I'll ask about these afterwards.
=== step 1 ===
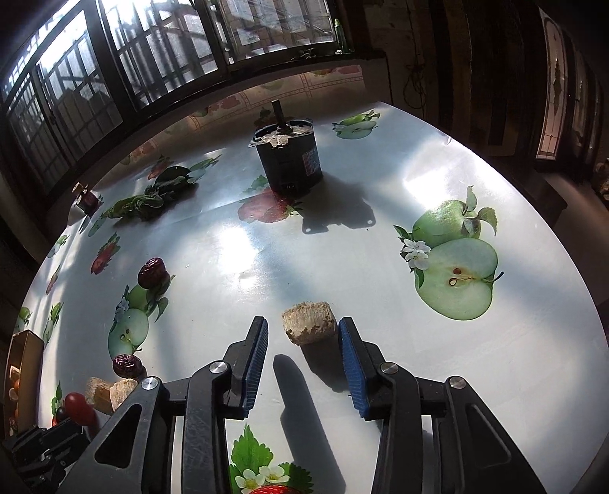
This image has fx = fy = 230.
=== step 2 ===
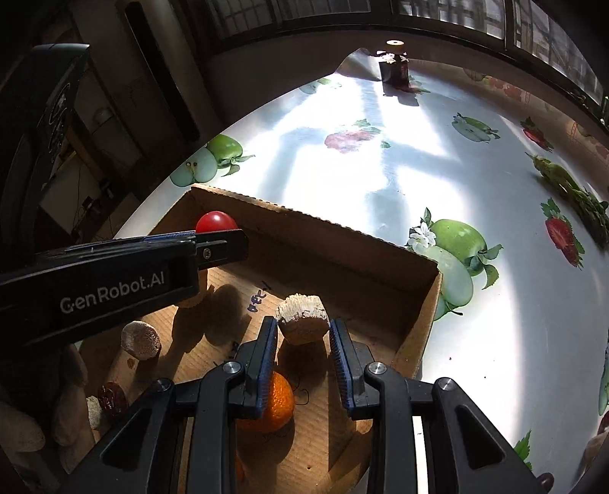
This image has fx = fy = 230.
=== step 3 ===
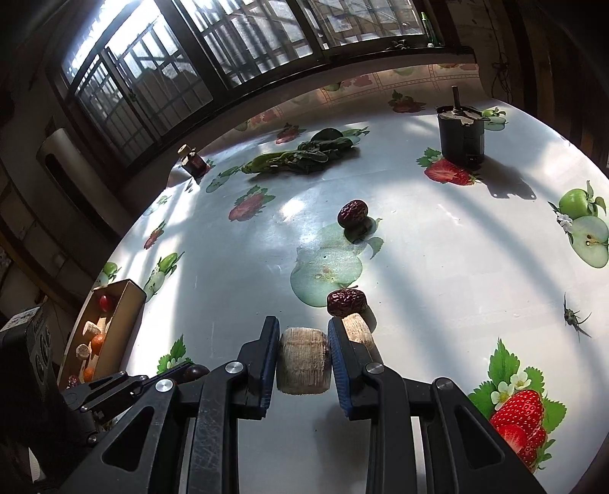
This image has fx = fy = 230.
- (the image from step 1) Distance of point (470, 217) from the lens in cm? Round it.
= 13
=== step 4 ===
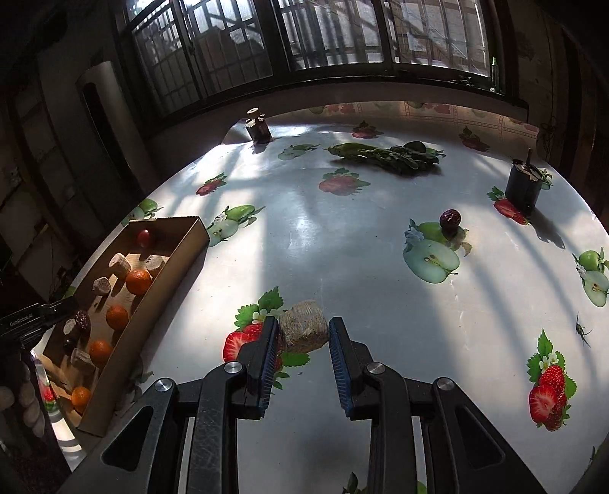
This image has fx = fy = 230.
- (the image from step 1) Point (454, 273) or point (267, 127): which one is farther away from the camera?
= point (267, 127)
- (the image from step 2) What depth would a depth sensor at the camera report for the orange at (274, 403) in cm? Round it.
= 10
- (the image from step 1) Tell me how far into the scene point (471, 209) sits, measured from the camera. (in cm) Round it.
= 13
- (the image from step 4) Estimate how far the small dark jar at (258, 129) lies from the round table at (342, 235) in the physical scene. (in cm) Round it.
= 48
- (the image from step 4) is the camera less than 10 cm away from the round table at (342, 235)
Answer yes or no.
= No.
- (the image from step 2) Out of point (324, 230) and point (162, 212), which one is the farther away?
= point (162, 212)
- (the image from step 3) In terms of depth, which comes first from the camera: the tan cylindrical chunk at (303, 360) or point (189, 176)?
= tan cylindrical chunk at (303, 360)
